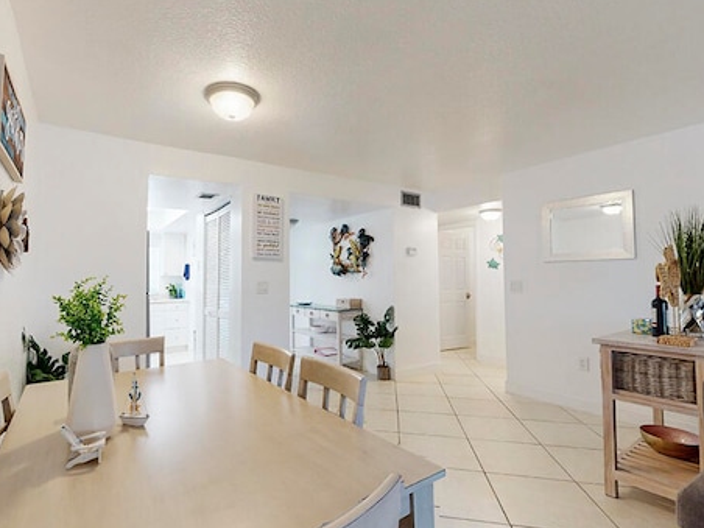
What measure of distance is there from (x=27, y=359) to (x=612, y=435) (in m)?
3.23

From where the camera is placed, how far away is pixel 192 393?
1416 mm

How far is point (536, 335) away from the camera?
12.6ft

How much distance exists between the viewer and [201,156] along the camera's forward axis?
3.12 meters

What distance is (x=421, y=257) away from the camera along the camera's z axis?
487cm

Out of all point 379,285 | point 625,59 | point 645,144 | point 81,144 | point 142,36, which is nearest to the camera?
point 142,36

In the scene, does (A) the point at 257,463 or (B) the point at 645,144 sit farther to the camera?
(B) the point at 645,144

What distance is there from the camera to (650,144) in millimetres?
3224

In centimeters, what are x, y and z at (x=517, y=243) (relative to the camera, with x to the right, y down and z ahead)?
(158, -20, 396)

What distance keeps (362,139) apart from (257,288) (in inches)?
60.2

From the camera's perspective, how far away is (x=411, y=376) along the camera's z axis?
462 centimetres

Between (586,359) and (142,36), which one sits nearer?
(142,36)

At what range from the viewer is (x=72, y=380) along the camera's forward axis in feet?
3.48

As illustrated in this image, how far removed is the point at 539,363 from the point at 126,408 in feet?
11.7

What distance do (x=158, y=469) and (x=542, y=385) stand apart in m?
3.70

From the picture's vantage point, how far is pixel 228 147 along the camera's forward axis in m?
3.01

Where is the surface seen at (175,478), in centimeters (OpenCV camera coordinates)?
(-38, 46, 80)

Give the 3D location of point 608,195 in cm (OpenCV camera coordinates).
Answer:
(206, -56, 341)

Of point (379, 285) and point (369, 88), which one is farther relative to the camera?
point (379, 285)

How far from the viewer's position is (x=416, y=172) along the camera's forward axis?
3.94 m

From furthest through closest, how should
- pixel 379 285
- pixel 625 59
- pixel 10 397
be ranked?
pixel 379 285, pixel 625 59, pixel 10 397

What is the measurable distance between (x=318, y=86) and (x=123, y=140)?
165 cm

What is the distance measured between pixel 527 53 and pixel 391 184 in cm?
255
